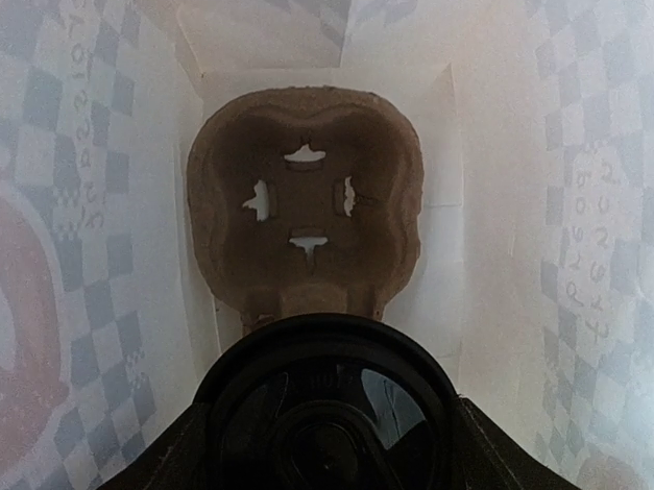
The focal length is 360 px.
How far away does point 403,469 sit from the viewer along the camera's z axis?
0.076 metres

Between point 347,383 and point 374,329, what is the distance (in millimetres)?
14

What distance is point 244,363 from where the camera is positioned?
0.081m

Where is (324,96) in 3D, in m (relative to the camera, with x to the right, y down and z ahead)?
(-0.001, -0.062, 0.140)

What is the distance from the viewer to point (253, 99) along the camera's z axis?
5.42 inches

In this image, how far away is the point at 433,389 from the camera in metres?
0.079

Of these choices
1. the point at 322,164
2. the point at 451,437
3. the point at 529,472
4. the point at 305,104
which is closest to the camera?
the point at 529,472

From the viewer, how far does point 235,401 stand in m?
0.077

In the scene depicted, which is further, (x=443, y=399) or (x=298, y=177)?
(x=298, y=177)

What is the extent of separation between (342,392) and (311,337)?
1.5cm

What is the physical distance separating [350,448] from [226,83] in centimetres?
17.7

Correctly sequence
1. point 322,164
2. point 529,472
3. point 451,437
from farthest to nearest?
point 322,164 → point 451,437 → point 529,472

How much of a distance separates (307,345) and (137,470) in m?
0.047

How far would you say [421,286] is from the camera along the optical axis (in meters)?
0.192

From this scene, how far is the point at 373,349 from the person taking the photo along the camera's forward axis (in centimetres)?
7.9

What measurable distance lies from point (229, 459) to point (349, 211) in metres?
0.120

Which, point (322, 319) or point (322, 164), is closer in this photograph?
point (322, 319)

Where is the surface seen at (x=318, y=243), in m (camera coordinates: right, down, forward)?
(-0.004, -0.001, 0.166)

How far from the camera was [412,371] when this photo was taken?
79mm

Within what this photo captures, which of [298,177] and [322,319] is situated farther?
[298,177]

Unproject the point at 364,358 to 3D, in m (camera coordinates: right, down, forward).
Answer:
(0.008, 0.025, 0.077)

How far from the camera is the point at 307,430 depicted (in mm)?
78

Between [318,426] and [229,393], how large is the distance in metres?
0.023
